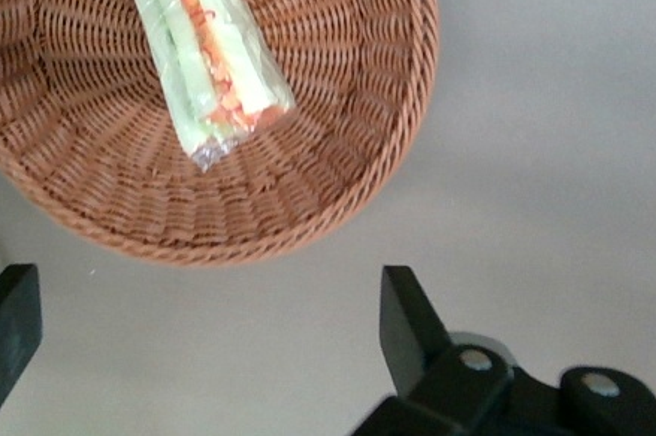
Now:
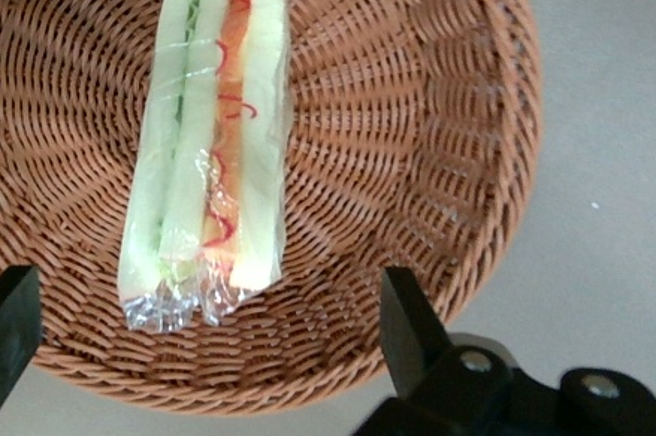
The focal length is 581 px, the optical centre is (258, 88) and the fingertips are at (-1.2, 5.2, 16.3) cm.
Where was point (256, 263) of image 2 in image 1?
[253, 93]
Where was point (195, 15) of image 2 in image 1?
out of view
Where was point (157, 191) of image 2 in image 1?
[178, 86]
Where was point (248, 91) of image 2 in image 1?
[203, 2]
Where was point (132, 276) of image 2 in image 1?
[190, 142]
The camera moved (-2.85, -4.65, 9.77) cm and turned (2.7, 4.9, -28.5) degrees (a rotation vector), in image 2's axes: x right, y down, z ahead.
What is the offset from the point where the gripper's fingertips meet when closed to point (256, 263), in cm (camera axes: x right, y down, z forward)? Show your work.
In image 1: (253, 93)
Lens distortion: small
With the camera's turn undone = (253, 93) rotated by (-2.7, -4.9, 28.5) degrees = (197, 104)
Shift in y = 104 - 263 = -159 px
Pixels from centre = 104 - 88 = 16 px
Depth = (focal length * move down - pixels from centre * move ahead) / shift = (581 * (-4.65) - 16 * 9.77) / (-159) = (-2701.65 - 156.32) / (-159) = -2857.97 / (-159) = 18.0 cm
Right of the camera = (x - centre x) * depth / focal length = (256 - 258) * 18.0 / 581 = -0.1 cm
Down from the camera = (y - centre y) * depth / focal length = (263 - 88) * 18.0 / 581 = 5.4 cm
Offset = (right, down, depth) - fingertips = (-0.1, 5.4, 18.0) - (-1.2, 5.2, 16.3) = (1.1, 0.2, 1.7) cm
Between the fingers? no
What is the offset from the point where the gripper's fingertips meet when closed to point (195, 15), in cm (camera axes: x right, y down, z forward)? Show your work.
In image 1: out of view, so can't triangulate
Estimated depth ≈ 22.9 cm
Right of the camera = (x - centre x) * depth / focal length = (195 - 258) * 22.9 / 581 = -2.5 cm
Down from the camera = (y - centre y) * depth / focal length = (15 - 88) * 22.9 / 581 = -2.9 cm
Offset = (right, down, depth) - fingertips = (-2.5, -2.9, 22.9) - (-1.2, 5.2, 16.3) = (-1.3, -8.1, 6.6) cm
Between the fingers? no
